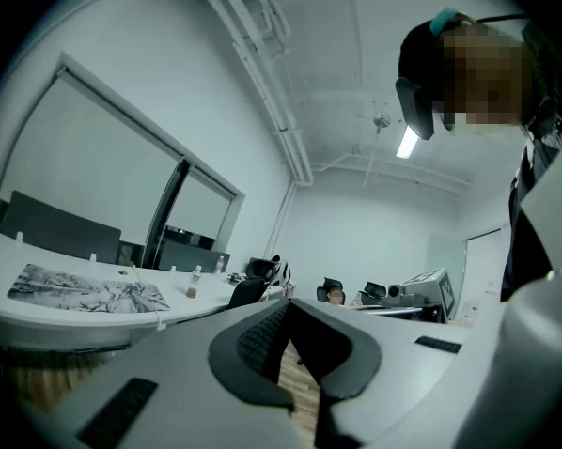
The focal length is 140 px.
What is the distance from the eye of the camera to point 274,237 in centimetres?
265.2

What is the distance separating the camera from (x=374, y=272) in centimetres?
212.1

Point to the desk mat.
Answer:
(85, 286)

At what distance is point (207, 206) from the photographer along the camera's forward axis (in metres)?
1.509

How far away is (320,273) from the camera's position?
7.912 ft

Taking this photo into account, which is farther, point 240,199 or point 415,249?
point 415,249

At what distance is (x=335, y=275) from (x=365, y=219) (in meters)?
1.187

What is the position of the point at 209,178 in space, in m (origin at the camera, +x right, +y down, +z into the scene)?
(-0.770, -0.502, 1.411)

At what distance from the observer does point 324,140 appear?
2.452 metres

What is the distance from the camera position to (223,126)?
120.4 centimetres

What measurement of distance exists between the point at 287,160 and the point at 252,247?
1.683m

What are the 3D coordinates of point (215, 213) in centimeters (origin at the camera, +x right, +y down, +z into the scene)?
(-78.9, -13.4, 164.2)

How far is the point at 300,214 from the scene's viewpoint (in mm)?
2842

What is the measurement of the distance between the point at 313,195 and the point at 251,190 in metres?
1.481

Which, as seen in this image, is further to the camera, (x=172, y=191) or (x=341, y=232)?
(x=341, y=232)

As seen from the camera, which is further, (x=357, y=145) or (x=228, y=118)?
(x=357, y=145)

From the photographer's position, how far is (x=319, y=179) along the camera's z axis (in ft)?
9.617

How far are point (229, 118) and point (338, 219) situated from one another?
2318mm
